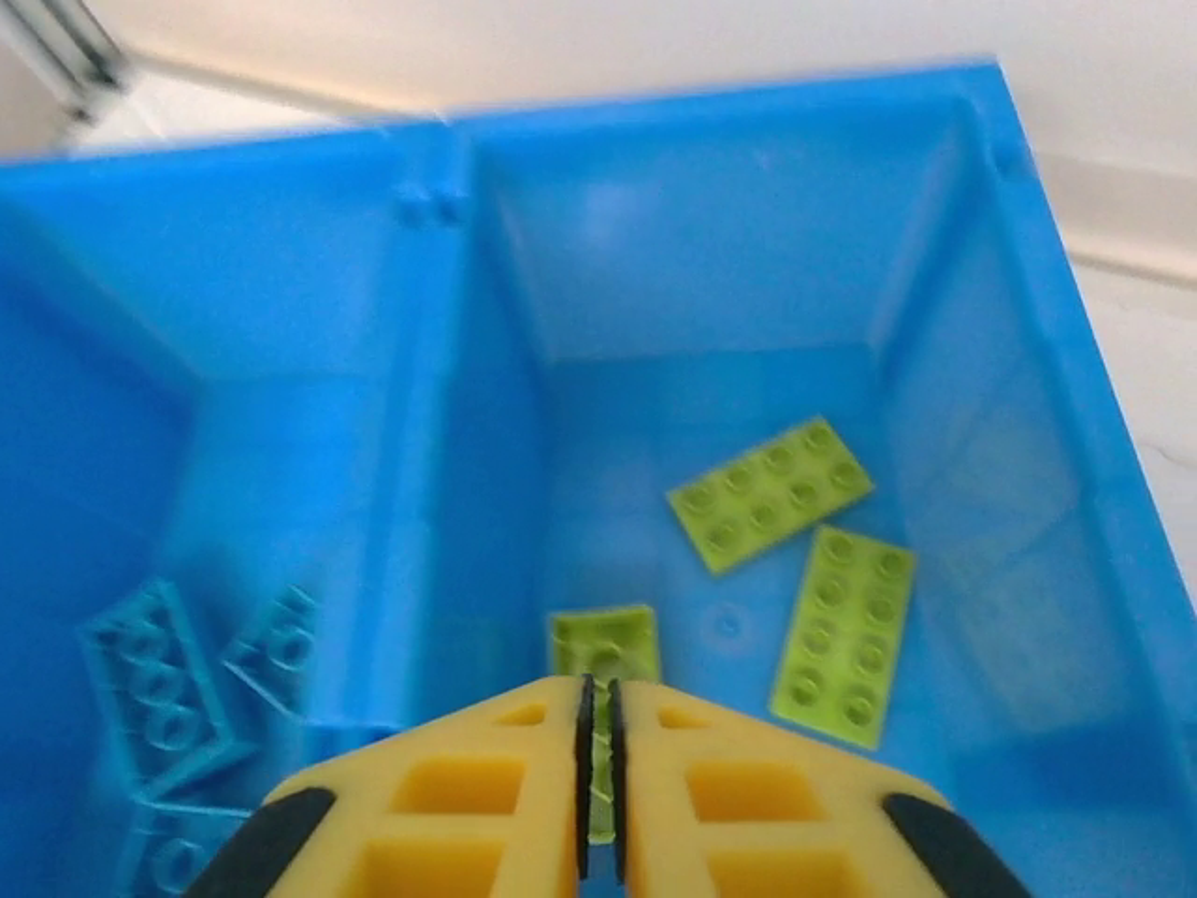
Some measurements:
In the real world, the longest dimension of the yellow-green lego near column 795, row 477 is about 6.3 centimeters.
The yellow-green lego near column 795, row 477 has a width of 3.3 centimeters.
